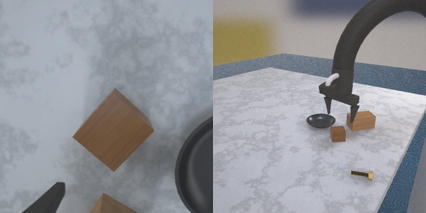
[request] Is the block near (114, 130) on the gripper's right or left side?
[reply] Left
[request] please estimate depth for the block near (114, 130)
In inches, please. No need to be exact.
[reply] 5 inches
